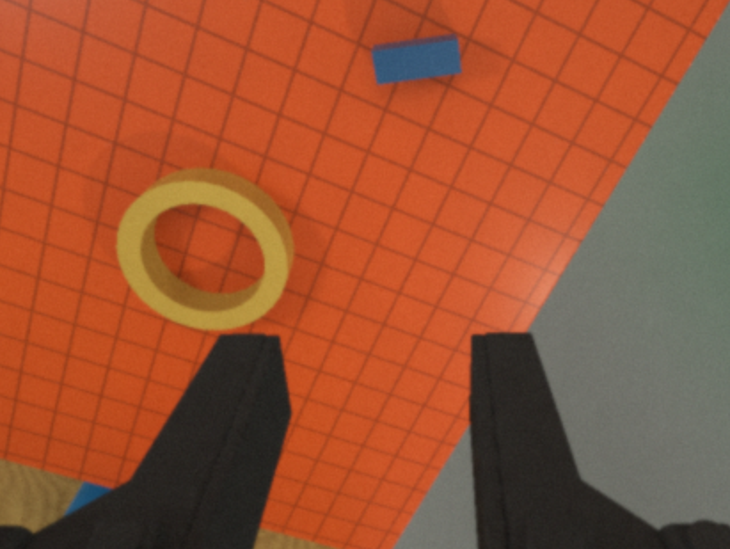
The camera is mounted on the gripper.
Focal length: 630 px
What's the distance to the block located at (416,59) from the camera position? 34.0 cm
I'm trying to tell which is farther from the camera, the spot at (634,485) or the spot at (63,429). The spot at (634,485)
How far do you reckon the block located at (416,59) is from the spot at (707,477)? 150.7 cm
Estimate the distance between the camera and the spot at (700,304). 123.0 cm
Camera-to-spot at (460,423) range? 49.0 cm
